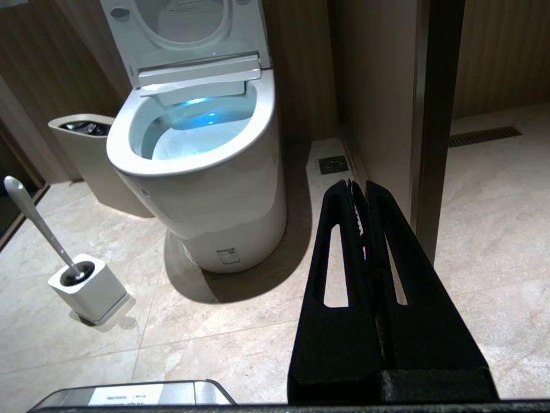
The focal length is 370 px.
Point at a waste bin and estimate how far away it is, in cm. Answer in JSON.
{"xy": [87, 152], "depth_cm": 111.3}
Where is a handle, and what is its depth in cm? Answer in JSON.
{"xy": [16, 190], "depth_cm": 71.8}
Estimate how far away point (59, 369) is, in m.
0.838
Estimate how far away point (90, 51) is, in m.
1.172
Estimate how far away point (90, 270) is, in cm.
89.7
